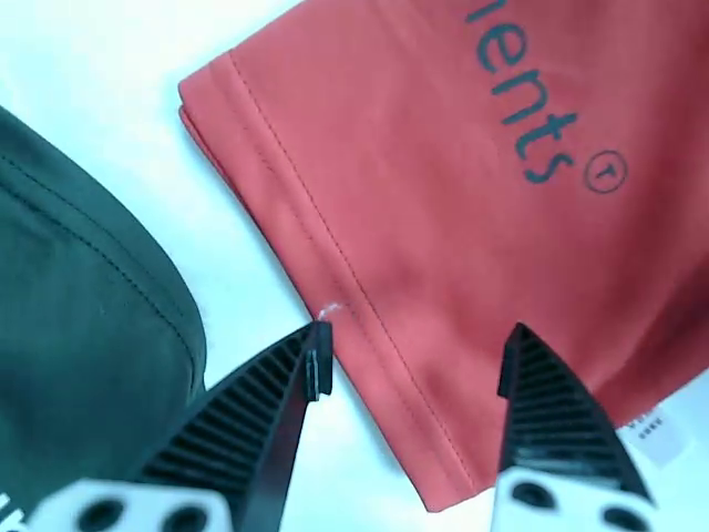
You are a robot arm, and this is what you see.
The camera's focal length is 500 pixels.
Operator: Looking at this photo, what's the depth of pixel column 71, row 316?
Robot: 0.130 m
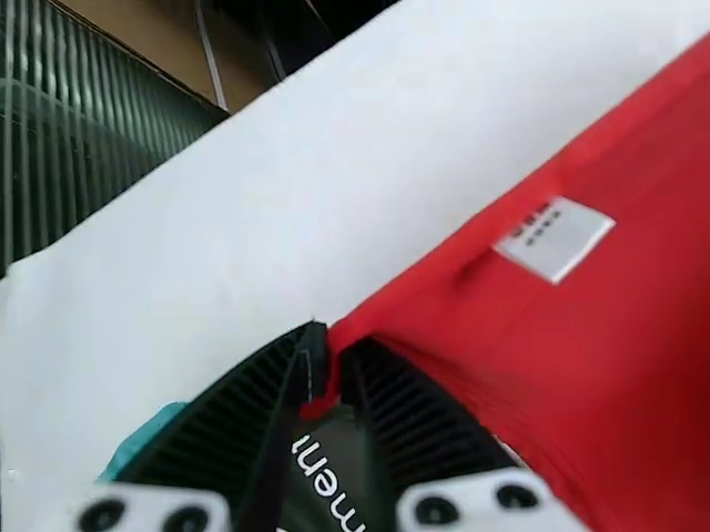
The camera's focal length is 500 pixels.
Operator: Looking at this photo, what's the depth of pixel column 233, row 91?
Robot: 1.216 m
